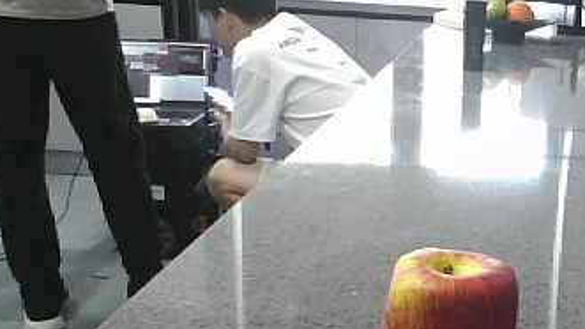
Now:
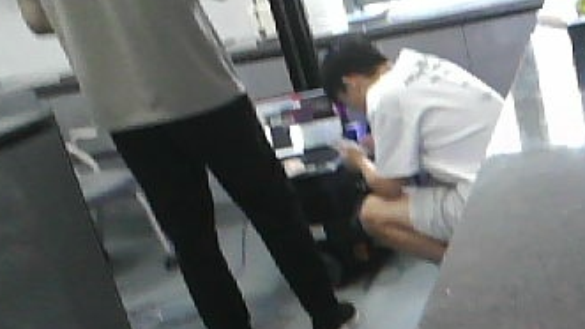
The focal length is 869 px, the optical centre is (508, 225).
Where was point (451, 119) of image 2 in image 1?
[320, 94]
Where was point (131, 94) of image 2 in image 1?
out of view
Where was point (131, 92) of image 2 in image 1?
out of view
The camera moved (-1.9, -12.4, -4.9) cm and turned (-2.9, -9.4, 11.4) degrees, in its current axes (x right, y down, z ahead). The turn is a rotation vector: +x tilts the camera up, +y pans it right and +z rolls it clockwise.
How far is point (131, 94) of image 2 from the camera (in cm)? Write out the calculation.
In image 1: out of view, so can't triangulate
Depth by eye ≈ 231.6 cm
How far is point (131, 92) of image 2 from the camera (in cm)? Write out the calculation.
In image 1: out of view, so can't triangulate
Depth by eye ≈ 231.6 cm
